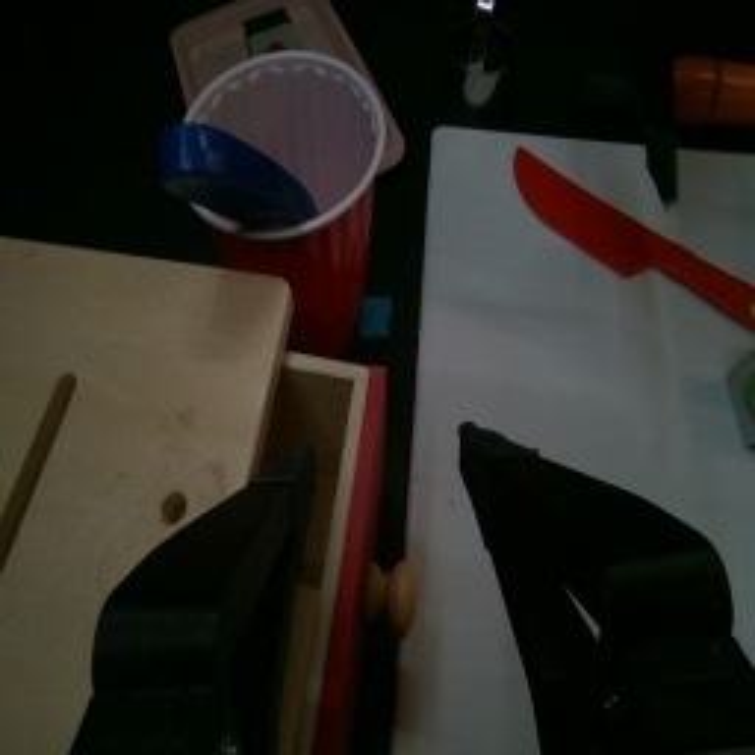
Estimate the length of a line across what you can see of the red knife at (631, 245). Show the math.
Actual size ≈ 3.1 cm
Edge pixels: (617, 269), (643, 226)
Size in pixels = sqrt((643 - 617)^2 + (269 - 226)^2) = 50 px
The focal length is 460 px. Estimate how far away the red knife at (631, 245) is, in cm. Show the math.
Depth = focal length * actual size / size in pixels = 460 * 3.1 / 50 = 28.5 cm
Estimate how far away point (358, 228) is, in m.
0.197
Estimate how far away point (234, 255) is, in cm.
19.0
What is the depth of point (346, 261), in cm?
20.4
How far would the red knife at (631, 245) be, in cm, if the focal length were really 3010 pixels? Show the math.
Depth = focal length * actual size / size in pixels = 3010 * 3.1 / 50 = 186.6 cm
